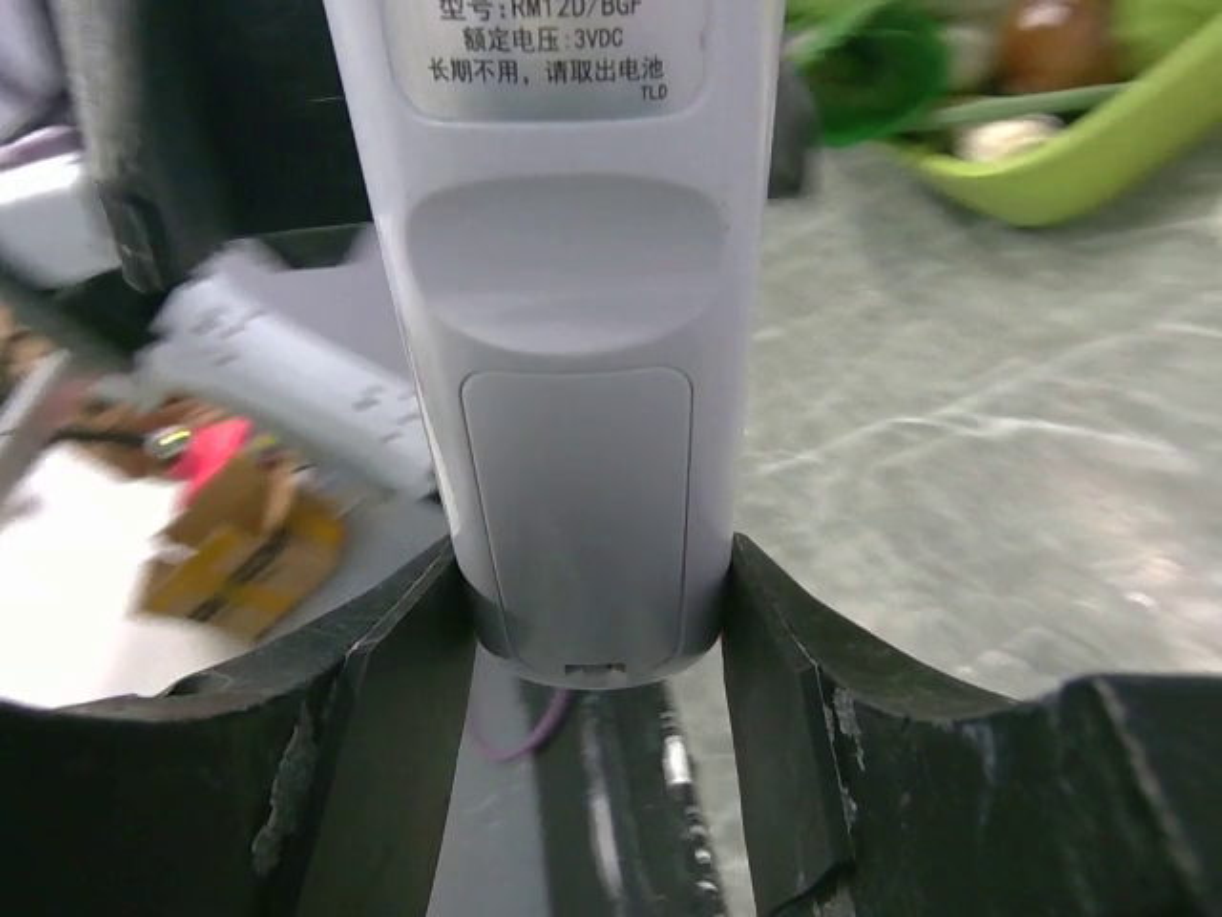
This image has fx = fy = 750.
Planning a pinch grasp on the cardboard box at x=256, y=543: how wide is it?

roughly 20.6 cm

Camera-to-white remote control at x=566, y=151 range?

roughly 7.4 cm

